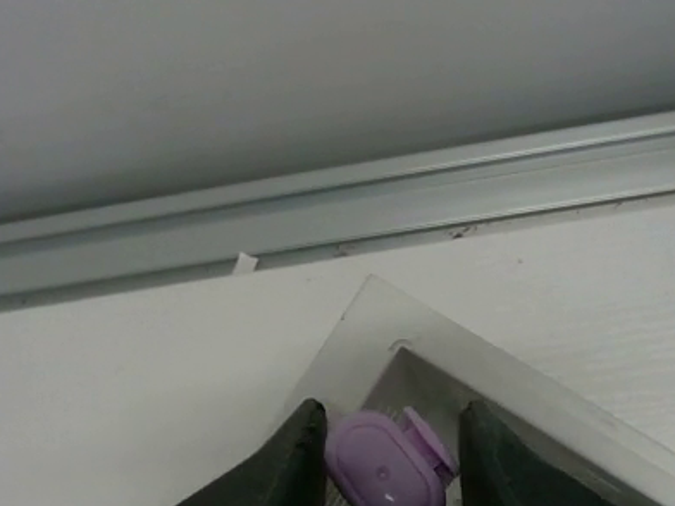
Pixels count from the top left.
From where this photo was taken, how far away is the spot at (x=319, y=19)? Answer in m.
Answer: 0.276 m
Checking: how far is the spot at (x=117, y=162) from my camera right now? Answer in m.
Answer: 0.359 m
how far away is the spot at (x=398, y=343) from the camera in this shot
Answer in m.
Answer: 0.158 m
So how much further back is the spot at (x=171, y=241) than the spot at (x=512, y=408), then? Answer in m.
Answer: 0.205 m
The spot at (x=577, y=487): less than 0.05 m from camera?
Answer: No
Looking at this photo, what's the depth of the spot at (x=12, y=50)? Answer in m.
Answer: 0.285 m
